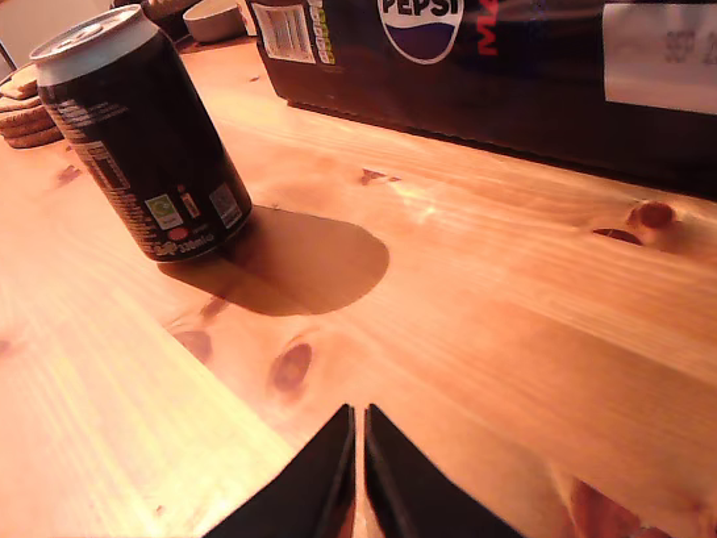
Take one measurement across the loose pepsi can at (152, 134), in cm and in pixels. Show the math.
True span ~ 6.3 cm
Edges: (88, 171), (204, 105)
Span in pixels = sqrt((204 - 88)**2 + (171 - 105)**2) = 133 px
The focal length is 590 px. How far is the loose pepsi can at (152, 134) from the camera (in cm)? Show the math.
Depth = focal length * true span / span in pixels = 590 * 6.3 / 133 = 27.9 cm
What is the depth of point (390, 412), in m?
0.196
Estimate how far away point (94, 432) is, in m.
0.236
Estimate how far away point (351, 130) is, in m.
0.378
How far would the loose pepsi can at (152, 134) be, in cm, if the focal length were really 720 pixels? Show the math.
Depth = focal length * true span / span in pixels = 720 * 6.3 / 133 = 34.1 cm
